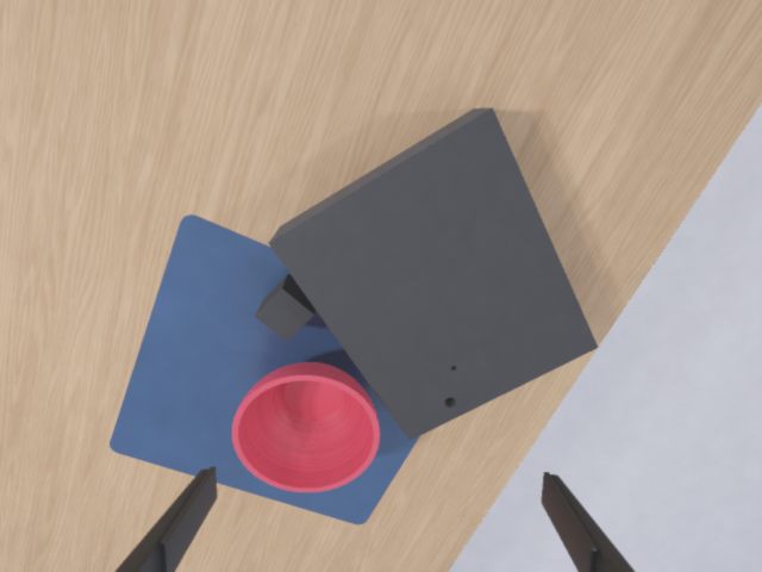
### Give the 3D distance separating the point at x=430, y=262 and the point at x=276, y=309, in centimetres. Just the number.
12.9

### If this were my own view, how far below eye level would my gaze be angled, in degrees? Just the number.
68

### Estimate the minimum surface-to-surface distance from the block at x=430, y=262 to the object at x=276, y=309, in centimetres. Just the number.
0.9

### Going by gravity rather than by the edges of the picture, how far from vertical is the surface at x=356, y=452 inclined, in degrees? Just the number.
15

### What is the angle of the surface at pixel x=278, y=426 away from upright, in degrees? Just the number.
38

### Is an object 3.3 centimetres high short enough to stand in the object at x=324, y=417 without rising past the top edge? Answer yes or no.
Yes.

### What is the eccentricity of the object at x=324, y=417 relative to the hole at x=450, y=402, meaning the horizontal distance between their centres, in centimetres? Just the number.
12.5

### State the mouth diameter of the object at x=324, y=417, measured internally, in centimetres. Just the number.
11.4

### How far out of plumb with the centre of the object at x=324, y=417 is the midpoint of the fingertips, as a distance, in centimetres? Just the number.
16.0

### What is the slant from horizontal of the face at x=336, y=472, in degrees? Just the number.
81

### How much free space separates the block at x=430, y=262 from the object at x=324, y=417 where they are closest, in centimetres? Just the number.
0.7

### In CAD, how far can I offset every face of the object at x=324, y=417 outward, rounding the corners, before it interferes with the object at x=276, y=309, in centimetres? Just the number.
2.1

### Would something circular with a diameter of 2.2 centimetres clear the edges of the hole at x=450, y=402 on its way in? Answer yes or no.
No.

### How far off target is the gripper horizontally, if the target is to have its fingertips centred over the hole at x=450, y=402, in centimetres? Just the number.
14.6

